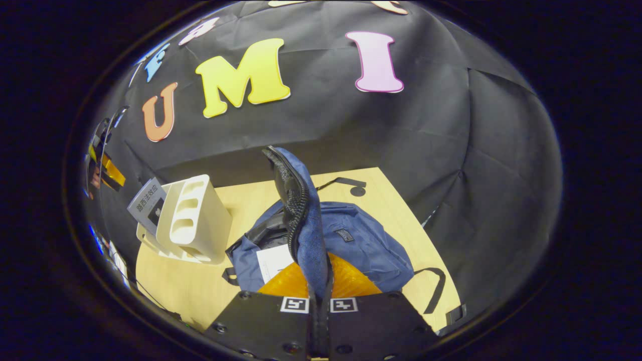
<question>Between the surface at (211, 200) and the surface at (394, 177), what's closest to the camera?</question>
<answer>That would be the surface at (211, 200).</answer>
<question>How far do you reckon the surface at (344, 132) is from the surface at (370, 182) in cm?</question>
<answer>Around 24.4 cm.</answer>
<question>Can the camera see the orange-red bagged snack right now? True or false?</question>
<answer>False</answer>
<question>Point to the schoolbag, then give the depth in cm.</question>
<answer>(351, 240), 37.7 cm</answer>
